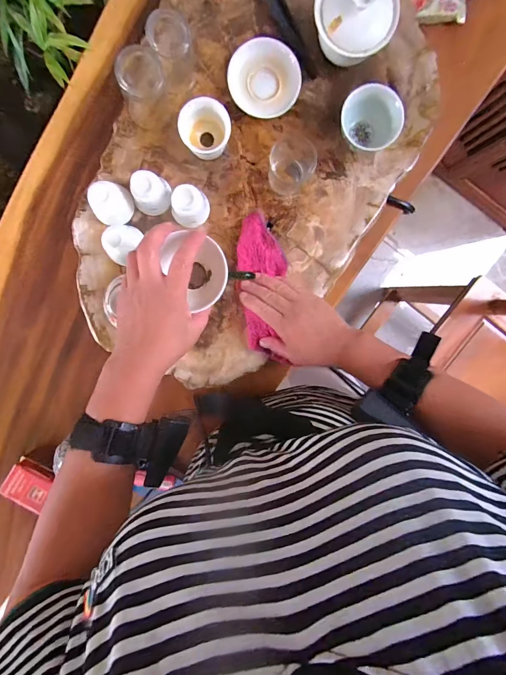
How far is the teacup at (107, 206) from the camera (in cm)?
41.0
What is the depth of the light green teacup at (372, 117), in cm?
41.4
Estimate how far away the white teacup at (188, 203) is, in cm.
42.1
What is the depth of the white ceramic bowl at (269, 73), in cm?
41.8
